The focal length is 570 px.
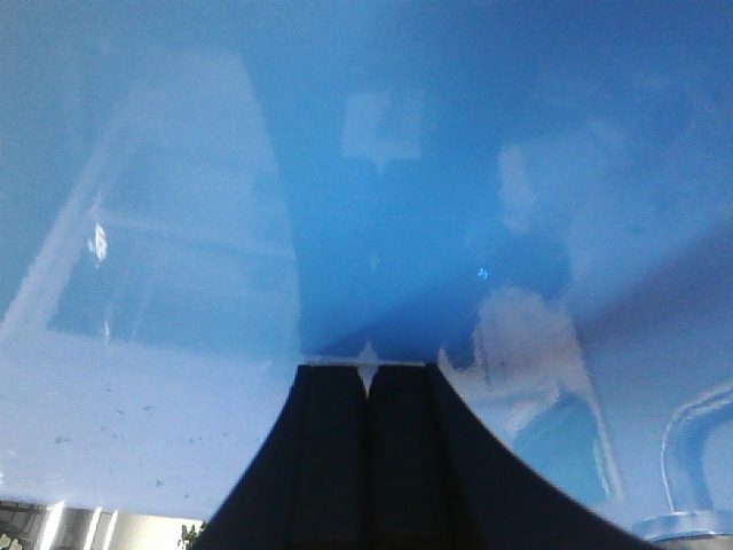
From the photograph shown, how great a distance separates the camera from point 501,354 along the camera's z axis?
116 mm

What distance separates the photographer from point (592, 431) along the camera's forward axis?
0.427 feet

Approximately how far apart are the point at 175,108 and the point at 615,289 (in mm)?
77

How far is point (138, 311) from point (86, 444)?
0.246 feet

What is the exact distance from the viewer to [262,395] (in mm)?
131

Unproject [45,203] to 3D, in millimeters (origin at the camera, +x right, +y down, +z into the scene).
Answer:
(-47, -8, 84)

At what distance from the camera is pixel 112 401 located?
0.438 feet

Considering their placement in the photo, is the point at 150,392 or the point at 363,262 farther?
the point at 150,392

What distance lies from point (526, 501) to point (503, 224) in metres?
0.040

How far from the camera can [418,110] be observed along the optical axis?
2.85 inches

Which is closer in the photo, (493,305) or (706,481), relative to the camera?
(493,305)

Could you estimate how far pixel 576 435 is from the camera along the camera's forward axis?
0.435ft

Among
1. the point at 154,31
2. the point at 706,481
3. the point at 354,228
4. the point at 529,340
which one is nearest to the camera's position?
the point at 154,31

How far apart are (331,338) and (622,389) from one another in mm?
61

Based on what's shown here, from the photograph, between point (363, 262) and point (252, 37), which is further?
point (363, 262)

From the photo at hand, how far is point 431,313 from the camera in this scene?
0.106m

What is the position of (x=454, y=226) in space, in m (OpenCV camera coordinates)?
(0.014, -0.005, 0.089)

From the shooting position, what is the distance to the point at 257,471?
7.8cm

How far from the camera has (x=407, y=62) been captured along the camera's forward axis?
0.067 metres

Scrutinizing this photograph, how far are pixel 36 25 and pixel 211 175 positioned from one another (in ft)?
0.086

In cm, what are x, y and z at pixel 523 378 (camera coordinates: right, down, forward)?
(3.4, 2.6, 12.3)

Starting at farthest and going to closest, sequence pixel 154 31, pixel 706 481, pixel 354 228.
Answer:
pixel 706 481
pixel 354 228
pixel 154 31

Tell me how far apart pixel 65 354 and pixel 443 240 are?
0.081 meters
